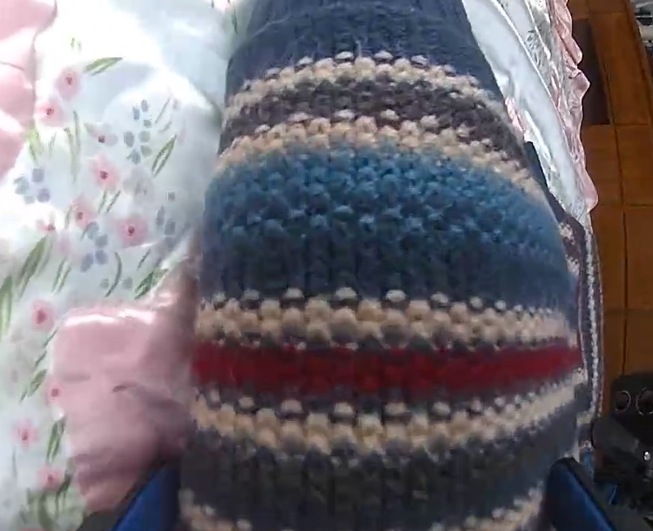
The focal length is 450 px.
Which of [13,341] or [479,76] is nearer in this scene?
[13,341]

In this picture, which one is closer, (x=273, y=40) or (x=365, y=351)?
(x=365, y=351)

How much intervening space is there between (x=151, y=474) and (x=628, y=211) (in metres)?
1.661

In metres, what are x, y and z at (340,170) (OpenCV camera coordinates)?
(0.002, -0.018, 0.084)

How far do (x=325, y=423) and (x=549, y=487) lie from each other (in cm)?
6.6

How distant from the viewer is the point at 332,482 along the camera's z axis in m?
0.073

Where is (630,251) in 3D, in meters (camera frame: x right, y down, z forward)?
(1.031, -0.090, 1.301)

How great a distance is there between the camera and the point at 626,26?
1350 millimetres

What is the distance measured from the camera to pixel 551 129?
1.063 ft

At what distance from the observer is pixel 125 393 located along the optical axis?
0.311ft

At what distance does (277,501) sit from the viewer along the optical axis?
7.4cm

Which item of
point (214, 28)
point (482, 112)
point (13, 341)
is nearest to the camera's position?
point (13, 341)

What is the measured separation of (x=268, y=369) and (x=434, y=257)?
0.037m

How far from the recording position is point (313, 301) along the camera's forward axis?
0.080 m

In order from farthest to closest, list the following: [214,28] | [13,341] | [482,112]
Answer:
1. [214,28]
2. [482,112]
3. [13,341]

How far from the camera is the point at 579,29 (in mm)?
1473

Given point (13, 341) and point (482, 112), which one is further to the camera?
point (482, 112)

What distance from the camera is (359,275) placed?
0.260ft

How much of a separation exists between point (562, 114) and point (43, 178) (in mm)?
430

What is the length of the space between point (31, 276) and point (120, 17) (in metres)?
0.074

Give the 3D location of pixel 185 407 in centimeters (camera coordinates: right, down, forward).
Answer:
(-3.6, 3.5, 10.6)

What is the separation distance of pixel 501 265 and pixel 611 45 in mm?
1923

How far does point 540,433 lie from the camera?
0.298ft
